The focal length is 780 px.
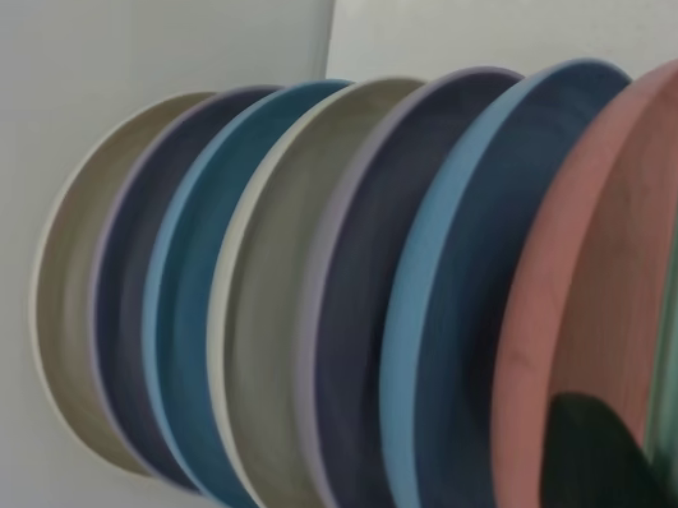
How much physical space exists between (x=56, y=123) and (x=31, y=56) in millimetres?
34

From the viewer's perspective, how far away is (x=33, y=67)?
393 mm

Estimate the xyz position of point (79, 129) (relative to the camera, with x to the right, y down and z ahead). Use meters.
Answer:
(-0.135, -0.065, 0.412)

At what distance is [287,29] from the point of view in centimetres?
49.3

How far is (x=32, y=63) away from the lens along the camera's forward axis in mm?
393

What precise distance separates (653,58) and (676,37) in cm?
1.2

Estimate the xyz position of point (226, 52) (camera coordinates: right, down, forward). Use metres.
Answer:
(-0.066, -0.119, 0.466)

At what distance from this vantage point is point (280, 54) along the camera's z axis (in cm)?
49.1

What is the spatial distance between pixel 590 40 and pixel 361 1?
0.162 meters

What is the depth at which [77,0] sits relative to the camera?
15.91 inches

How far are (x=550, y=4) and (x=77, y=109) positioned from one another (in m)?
0.245

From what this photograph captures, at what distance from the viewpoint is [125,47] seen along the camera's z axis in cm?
42.4

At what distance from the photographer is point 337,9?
500mm

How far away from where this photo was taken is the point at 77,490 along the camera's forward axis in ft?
1.438

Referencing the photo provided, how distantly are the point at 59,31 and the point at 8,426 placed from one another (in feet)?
0.671

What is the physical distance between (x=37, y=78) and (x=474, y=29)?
0.742ft

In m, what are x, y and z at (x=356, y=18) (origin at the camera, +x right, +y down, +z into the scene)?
(0.011, -0.145, 0.487)

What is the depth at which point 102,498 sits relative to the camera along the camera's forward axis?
45.0cm
